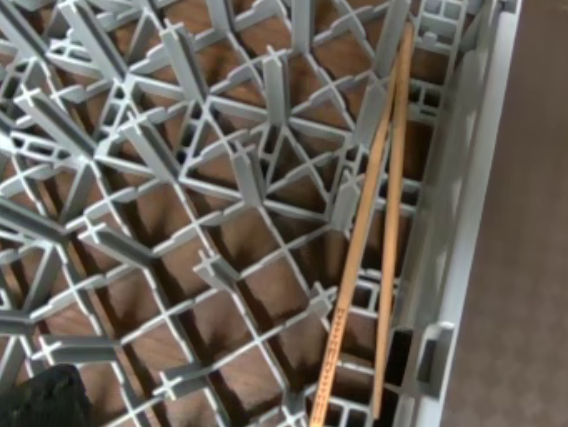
Question: depth of the point at (110, 129)
I need it in mm. No need to be exact. Say it as you would aloud.
Answer: Three hundred forty millimetres.

Question: If you stretched a string from the point at (430, 257) straight to the point at (40, 207), how long would it be, in mm? No need to be exact. Say it as you would aloud.
Answer: Two hundred twenty-seven millimetres.

Question: What's the straight distance from the point at (207, 222) over to the point at (212, 314), in mm? No need to be exact. Say it as you would aloud.
Answer: Fifty-four millimetres.

Question: Between the point at (74, 322) and the point at (417, 207), how far is it, in mm? No need to be exact. Say it as you would aloud.
Answer: Two hundred fourteen millimetres.

Question: Which one's further back, the point at (430, 257) or the point at (212, 314)?
Answer: The point at (212, 314).

Question: How far does the camera sit from the point at (207, 222), in mm? No need to be exact. Say it as you would aloud.
Answer: Three hundred twenty-five millimetres.

Question: What's the depth of the point at (74, 322) in this frame, in mm? No need to be exact. Say it as you would aloud.
Answer: Three hundred twenty-seven millimetres.

